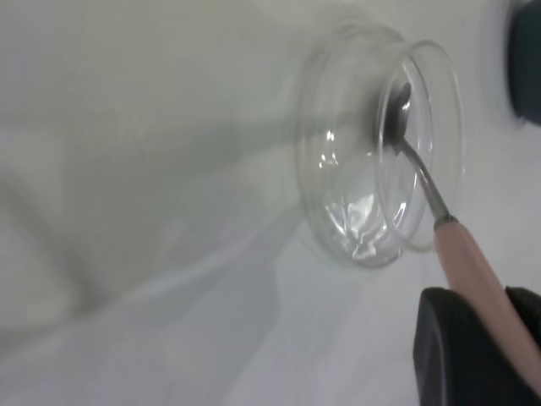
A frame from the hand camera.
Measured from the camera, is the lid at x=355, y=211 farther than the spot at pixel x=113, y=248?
yep
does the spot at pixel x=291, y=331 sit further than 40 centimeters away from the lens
nope
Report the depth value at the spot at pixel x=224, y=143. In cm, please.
14 centimeters or so.
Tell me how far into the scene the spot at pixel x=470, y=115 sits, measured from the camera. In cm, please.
Approximately 29 centimeters.
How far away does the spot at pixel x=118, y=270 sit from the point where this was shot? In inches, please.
It's roughly 5 inches from the lens.
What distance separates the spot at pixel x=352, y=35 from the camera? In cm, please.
The depth is 19 centimeters.
